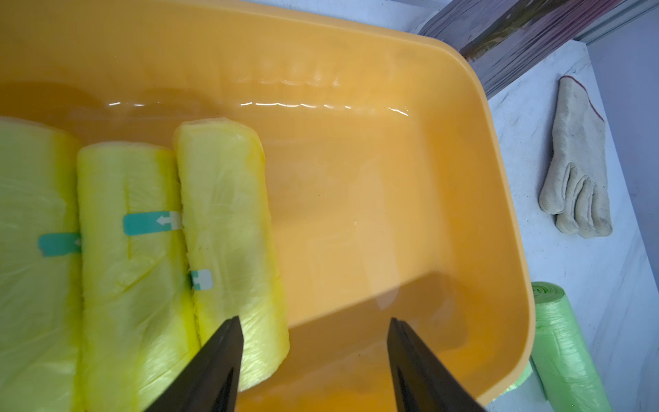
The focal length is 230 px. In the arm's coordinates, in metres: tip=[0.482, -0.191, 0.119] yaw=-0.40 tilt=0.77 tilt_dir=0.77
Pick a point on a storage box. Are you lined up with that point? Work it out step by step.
Storage box: pixel (374, 89)
Going straight down, the gripper lands at: (284, 299)
Error right in the picture ≈ 0.073 m
Error up in the picture ≈ 0.170 m
Picture right, in the arm's axes = (cos(yaw), sin(yaw)) = (cos(-0.40), sin(-0.40)) = (0.921, -0.389)
Picture up, in the arm's axes = (-sin(yaw), cos(yaw)) = (0.389, 0.921)
Move = error right × picture right + error up × picture up = 0.073 × (0.921, -0.389) + 0.170 × (0.389, 0.921) = (0.133, 0.128) m
New position = tip + move = (0.482, -0.191) + (0.133, 0.128) = (0.615, -0.063) m
Length of the move = √(0.133² + 0.128²) = 0.185 m
Lined up (within 0.02 m)? 0.185 ≥ 0.02, so no
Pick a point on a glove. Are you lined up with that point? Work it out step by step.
Glove: pixel (577, 171)
Going straight down, the gripper lands at: (284, 299)
Error right in the picture ≈ 0.416 m
Error up in the picture ≈ 0.141 m
Picture right, in the arm's axes = (cos(yaw), sin(yaw)) = (cos(-0.40), sin(-0.40)) = (0.921, -0.389)
Picture up, in the arm's axes = (-sin(yaw), cos(yaw)) = (0.389, 0.921)
Move = error right × picture right + error up × picture up = 0.416 × (0.921, -0.389) + 0.141 × (0.389, 0.921) = (0.438, -0.032) m
New position = tip + move = (0.482, -0.191) + (0.438, -0.032) = (0.920, -0.223) m
Length of the move = √(0.438² + (-0.032)²) = 0.439 m
Lined up (within 0.02 m)? 0.439 ≥ 0.02, so no
